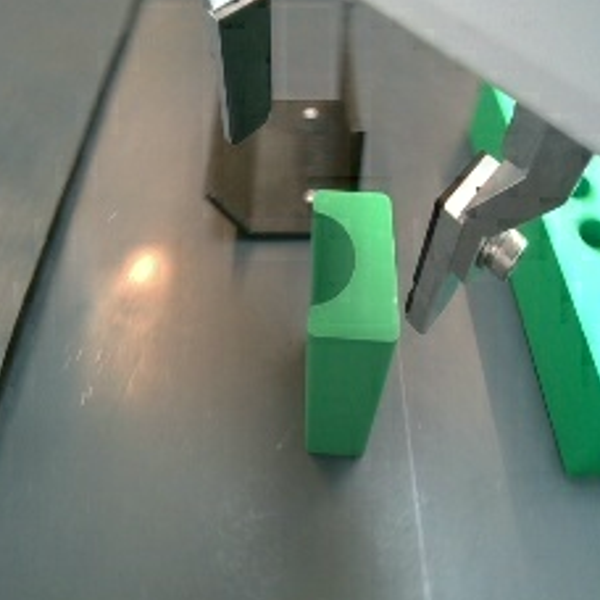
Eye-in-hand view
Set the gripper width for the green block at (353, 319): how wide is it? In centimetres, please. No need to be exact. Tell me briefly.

About 3 centimetres, judging by the image.

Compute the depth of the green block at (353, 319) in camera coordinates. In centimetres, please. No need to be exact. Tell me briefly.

Approximately 16 centimetres.

